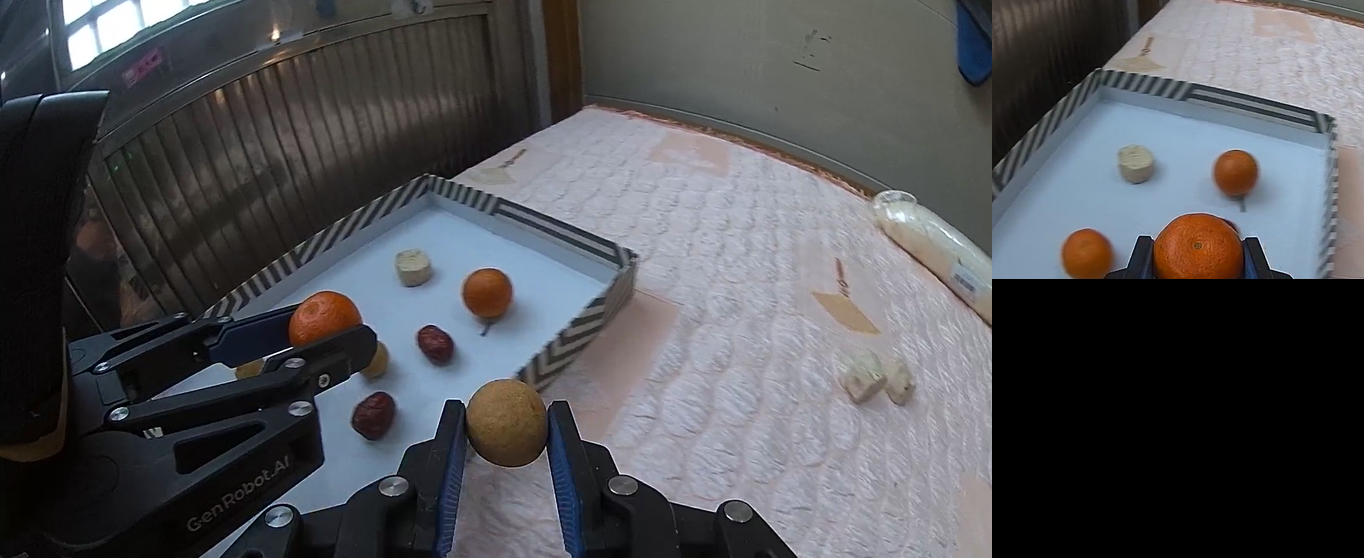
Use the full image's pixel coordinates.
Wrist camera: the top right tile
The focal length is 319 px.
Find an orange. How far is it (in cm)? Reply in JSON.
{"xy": [1198, 263], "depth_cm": 10.1}
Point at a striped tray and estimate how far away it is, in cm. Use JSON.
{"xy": [1035, 139], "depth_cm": 22.6}
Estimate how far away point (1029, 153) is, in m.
0.223
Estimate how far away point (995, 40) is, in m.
0.329
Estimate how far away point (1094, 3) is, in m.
0.543
